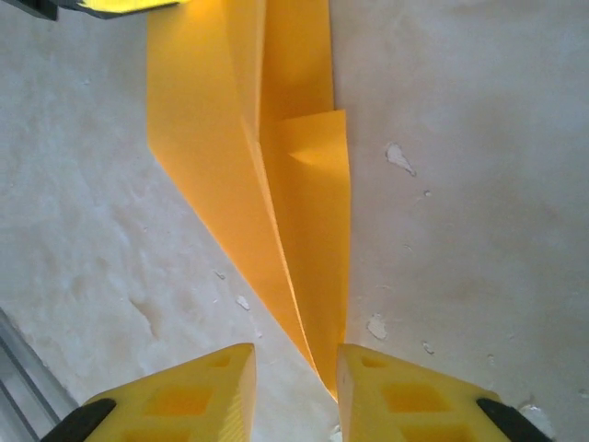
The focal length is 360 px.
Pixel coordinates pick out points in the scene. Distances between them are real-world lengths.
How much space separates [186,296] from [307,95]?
0.330 feet

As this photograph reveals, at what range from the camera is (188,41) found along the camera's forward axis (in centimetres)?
15.8

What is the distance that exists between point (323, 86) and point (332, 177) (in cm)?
3.2

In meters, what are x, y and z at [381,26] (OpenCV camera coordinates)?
(0.028, -0.063, 0.114)

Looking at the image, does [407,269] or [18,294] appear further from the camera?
[18,294]

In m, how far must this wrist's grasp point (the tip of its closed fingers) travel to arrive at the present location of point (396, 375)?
0.029

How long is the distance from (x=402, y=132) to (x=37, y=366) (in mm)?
267

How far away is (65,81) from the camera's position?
21.1 cm

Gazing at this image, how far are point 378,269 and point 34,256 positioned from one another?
0.757 feet

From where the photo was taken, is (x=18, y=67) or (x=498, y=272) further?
(x=18, y=67)

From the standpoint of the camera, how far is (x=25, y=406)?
24.7 centimetres

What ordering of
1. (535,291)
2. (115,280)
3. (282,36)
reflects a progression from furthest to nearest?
(115,280) → (282,36) → (535,291)

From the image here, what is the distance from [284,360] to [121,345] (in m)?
0.103

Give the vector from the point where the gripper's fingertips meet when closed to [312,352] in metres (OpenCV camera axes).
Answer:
(0.006, 0.010, 0.035)

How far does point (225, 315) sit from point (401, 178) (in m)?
0.090

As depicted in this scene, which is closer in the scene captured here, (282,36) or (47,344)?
(282,36)

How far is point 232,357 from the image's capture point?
8.0cm

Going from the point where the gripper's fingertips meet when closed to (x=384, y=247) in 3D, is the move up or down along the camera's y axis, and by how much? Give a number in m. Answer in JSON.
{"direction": "up", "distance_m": 0.028}

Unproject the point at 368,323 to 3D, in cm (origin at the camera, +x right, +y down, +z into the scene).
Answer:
(2.4, 3.2, 11.9)

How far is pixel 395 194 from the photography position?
0.373 feet

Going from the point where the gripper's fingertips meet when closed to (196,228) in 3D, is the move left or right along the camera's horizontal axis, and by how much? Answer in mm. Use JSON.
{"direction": "left", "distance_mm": 44}

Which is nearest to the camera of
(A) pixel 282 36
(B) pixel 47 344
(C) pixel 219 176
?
(A) pixel 282 36

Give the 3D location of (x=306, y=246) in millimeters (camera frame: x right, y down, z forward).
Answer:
(4, 8, 128)

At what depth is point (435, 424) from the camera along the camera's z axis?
5.8 centimetres

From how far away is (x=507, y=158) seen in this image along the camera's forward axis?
9.8 cm

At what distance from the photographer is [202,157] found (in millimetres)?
156

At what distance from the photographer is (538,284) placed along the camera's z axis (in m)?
0.094
